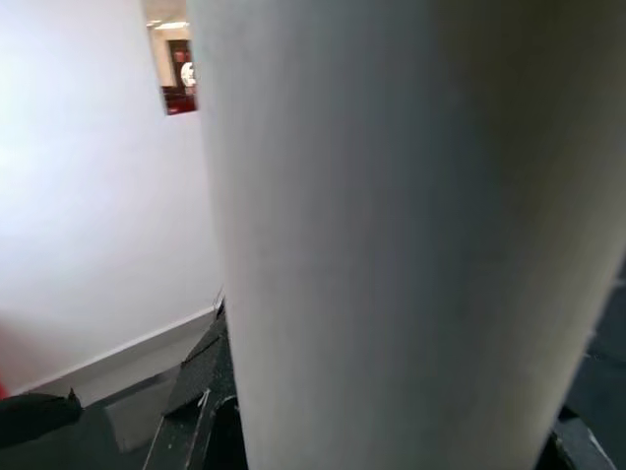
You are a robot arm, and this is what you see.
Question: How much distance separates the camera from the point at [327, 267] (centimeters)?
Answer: about 5.0 cm

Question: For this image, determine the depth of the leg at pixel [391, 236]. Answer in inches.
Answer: about 1.8 in

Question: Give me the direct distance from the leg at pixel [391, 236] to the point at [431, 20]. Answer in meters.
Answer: about 0.023 m

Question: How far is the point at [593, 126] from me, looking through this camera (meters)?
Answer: about 0.043 m

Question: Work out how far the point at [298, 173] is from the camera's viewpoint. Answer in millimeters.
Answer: about 47 mm

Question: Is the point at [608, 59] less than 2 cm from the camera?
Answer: no

